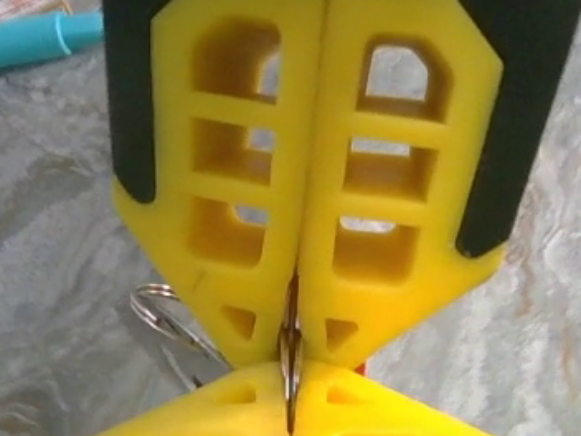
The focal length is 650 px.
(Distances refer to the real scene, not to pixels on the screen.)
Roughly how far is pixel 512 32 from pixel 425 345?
22.9cm

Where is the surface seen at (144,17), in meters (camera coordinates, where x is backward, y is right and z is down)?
(-0.072, -0.017, -0.023)

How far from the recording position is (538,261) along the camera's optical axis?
0.973ft

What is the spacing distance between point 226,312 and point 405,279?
1.01 inches

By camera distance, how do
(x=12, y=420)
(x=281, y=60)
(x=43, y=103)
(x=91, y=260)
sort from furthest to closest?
(x=43, y=103), (x=91, y=260), (x=12, y=420), (x=281, y=60)

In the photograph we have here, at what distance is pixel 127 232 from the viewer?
1.142ft

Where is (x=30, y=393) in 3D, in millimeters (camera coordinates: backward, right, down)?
(-298, -118, 79)

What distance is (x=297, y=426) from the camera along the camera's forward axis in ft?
0.244

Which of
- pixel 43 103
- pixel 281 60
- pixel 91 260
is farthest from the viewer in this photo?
pixel 43 103

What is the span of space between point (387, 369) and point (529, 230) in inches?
3.78

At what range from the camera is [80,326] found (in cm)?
31.6

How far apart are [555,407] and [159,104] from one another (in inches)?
9.11

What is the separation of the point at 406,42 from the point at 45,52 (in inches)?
17.03

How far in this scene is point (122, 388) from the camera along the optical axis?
292 millimetres

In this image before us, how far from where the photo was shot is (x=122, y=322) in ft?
1.028

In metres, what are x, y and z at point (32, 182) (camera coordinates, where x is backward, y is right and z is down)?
(-0.385, -0.155, -0.021)

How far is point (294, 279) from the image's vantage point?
3.51 inches

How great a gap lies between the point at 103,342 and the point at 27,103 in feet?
0.683

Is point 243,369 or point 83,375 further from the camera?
point 83,375

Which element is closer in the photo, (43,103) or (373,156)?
(373,156)

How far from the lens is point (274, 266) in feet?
0.284

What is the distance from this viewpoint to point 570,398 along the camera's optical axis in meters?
0.258

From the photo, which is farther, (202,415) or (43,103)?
(43,103)
